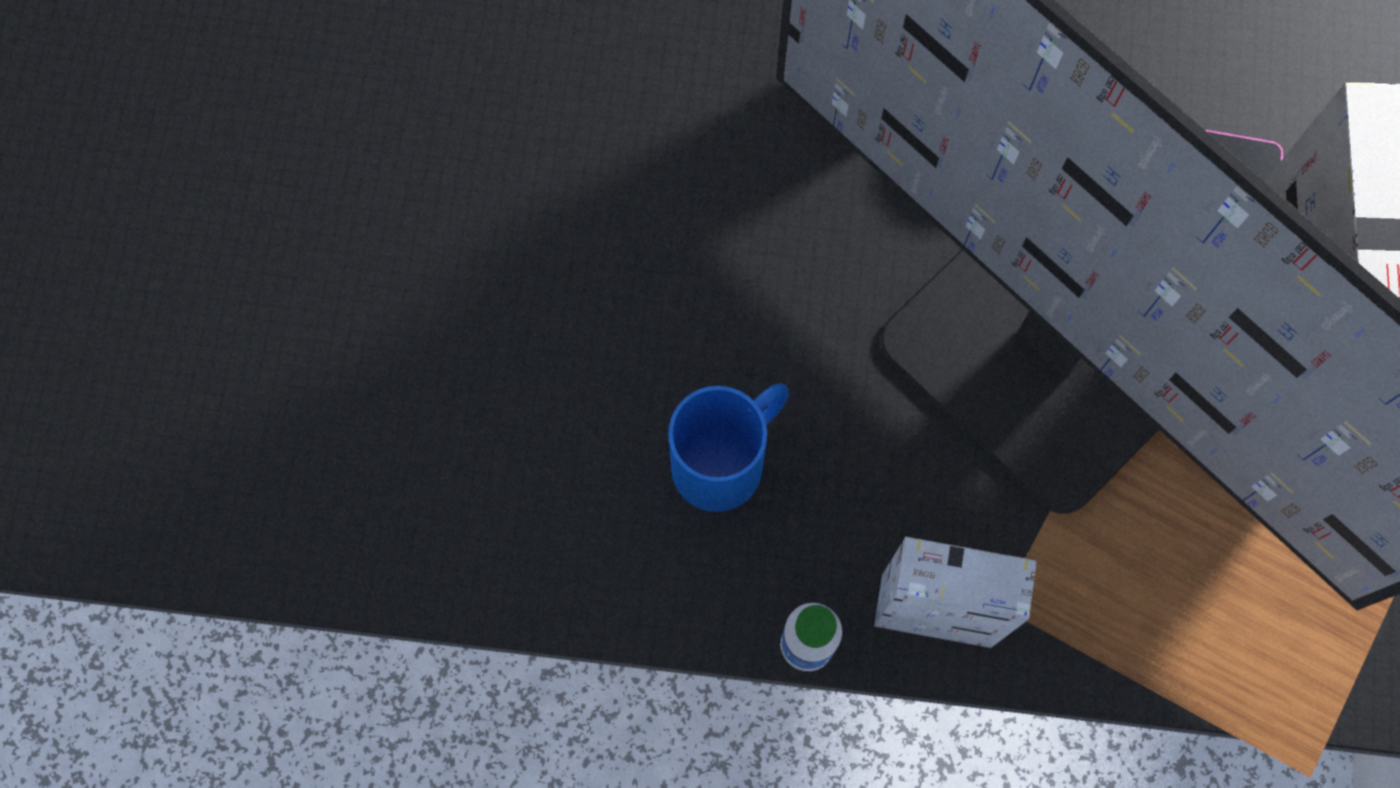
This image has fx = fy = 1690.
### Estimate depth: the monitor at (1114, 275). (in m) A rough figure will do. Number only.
1.2

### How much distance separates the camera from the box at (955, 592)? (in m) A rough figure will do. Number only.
1.2

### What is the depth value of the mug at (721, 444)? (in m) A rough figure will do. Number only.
1.4

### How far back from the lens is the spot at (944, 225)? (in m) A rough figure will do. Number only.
1.3

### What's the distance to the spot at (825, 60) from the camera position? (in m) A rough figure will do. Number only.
1.3

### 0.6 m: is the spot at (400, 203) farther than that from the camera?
yes

